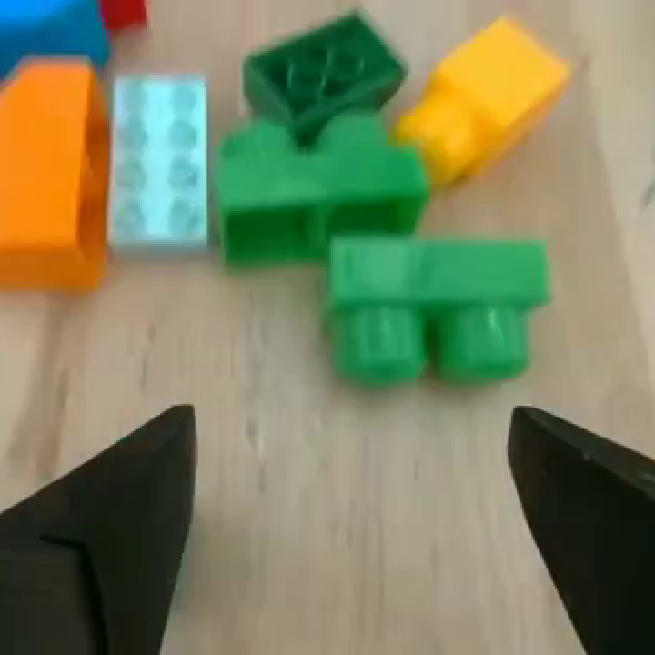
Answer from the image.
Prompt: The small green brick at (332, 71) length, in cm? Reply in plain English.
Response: The estimated length of the small green brick at (332, 71) is 5.1cm.

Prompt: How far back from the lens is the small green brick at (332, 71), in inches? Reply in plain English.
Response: In this image, the depth of the small green brick at (332, 71) is roughly 7.8in.

